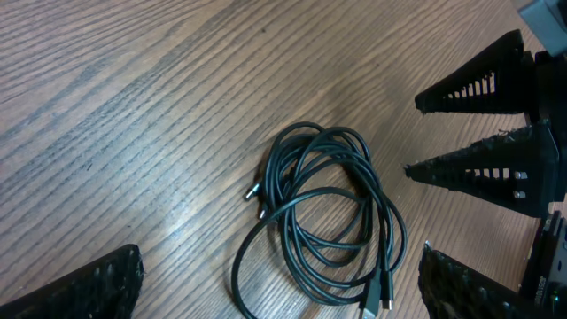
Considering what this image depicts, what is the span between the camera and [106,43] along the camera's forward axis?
208mm

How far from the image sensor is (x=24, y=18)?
0.188 m

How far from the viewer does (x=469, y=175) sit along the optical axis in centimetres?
19.4

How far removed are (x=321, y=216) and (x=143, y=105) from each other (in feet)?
0.565

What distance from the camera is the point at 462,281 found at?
7.3 centimetres

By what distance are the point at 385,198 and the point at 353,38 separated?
184mm

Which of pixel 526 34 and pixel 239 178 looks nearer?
pixel 239 178

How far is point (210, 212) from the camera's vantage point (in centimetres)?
21.8

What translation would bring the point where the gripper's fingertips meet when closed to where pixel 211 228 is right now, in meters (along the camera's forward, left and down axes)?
(0.120, 0.054, 0.017)

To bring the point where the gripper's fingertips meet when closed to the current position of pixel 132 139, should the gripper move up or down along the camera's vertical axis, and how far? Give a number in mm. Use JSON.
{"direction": "up", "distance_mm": 48}

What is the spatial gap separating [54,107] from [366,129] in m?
0.267

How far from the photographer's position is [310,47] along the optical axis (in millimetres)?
295

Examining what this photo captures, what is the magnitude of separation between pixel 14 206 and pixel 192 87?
136 mm

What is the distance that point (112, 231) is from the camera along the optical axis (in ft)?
0.613

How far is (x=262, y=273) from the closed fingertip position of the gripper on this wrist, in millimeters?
143

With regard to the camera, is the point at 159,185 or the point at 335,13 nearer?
the point at 159,185

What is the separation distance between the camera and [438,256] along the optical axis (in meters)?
0.085

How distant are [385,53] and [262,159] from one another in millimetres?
216

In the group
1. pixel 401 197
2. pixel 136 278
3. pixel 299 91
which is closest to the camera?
pixel 136 278

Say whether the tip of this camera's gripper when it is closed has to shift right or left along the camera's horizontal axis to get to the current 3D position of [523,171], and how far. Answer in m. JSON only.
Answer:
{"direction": "right", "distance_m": 0.134}

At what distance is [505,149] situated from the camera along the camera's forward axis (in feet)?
0.521

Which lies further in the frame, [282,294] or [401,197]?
[401,197]

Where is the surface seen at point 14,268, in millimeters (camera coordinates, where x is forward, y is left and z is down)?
(163, 153, 61)

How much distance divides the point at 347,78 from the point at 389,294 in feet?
0.698

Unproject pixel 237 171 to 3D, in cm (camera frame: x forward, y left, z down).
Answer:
(23.4, 3.8, 0.9)

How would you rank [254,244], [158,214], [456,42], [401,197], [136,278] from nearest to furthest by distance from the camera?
[136,278], [158,214], [254,244], [401,197], [456,42]

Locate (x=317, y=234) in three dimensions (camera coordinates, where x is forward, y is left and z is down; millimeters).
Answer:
(256, -29, 66)
